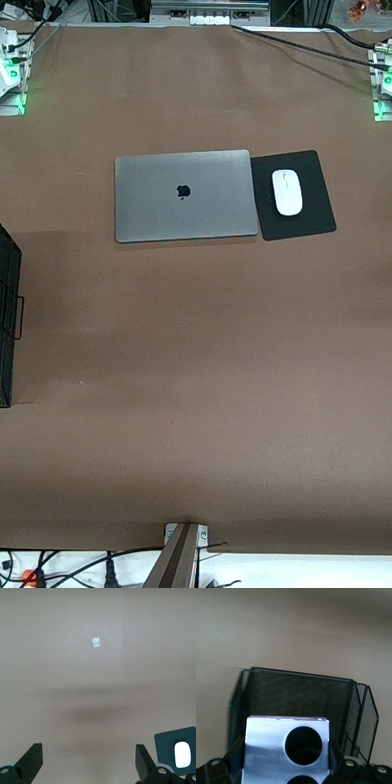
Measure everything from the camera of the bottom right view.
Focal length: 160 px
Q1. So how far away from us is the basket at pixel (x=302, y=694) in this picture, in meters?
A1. 0.368 m.

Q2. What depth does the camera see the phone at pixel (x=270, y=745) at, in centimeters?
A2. 14.2 cm.

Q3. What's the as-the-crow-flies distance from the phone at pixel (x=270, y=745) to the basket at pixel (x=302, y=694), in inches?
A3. 9.1 in.

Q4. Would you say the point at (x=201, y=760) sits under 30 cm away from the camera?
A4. No.

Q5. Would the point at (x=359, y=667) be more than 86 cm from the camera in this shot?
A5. No.

